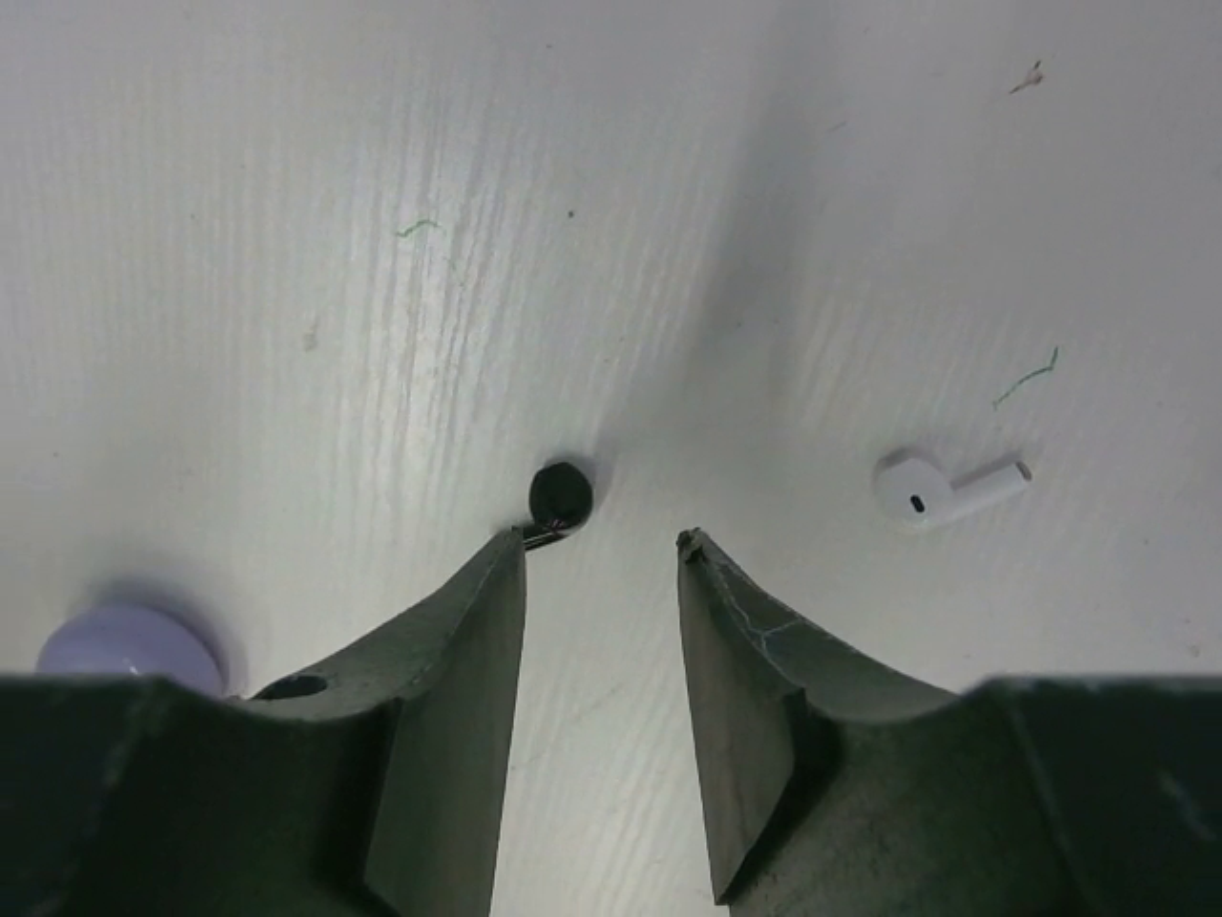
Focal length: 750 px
### If the lavender disc near (125, 648) marks the destination, how far should the tiny black earbud near (558, 493) travel left/right, up/down and forward/back as the camera sees it?
[1] 0.12 meters to the left / 0.04 meters up / 0.02 meters forward
[2] 0.12 meters to the right / 0.04 meters down / 0.02 meters forward
[3] 0.12 meters to the right / 0.04 meters up / 0.02 meters forward
[4] 0.12 meters to the left / 0.04 meters down / 0.02 meters forward
4

### Along the horizontal axis of the image, is the white earbud near (936, 488) left or right of the tiny black earbud near (558, 493)?
[1] right
[2] left
1

### In image coordinates, must the lavender disc move up or down to reach the white earbud near (936, 488)?
[1] up
[2] down
1

### Is the tiny black earbud near (558, 493) under 0.03 meters wide?
[1] No
[2] Yes
2

